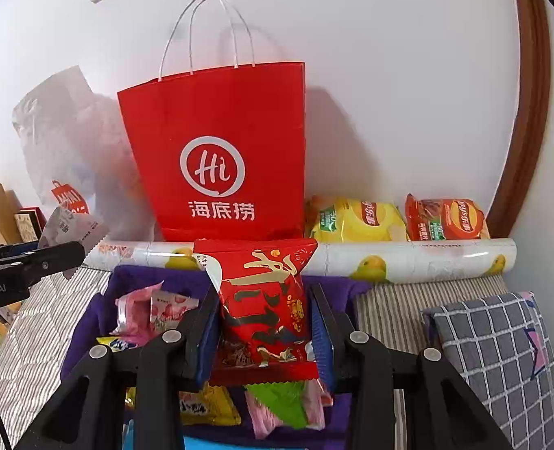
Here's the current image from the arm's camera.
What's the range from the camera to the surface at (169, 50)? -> about 30.5 centimetres
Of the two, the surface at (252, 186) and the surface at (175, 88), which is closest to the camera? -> the surface at (175, 88)
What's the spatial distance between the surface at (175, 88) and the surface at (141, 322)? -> about 26.8 centimetres
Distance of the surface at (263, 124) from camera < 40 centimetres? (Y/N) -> Y
